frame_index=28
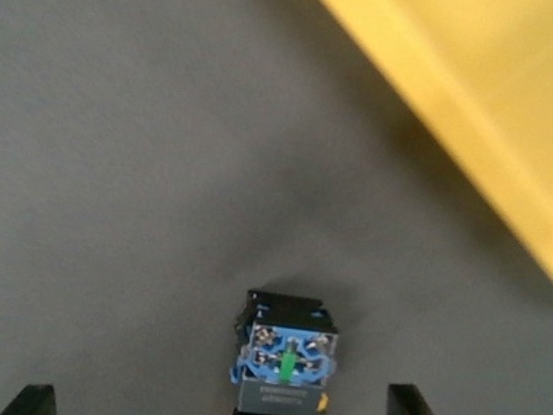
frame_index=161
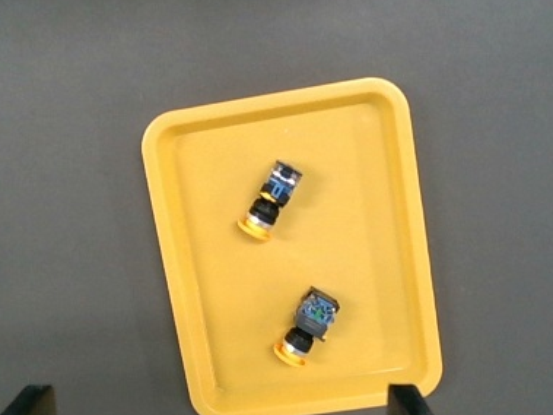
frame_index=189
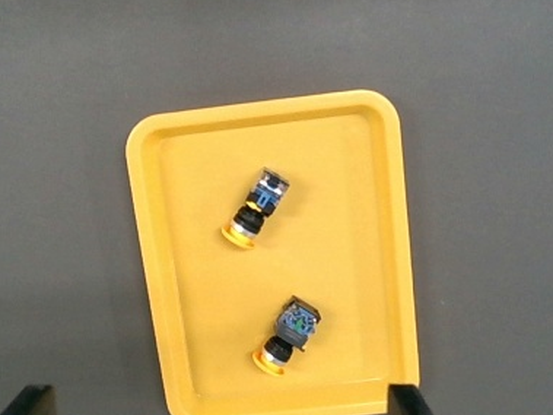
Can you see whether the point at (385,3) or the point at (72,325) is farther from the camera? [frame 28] the point at (72,325)
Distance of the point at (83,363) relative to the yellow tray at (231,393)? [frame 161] 17.0 cm
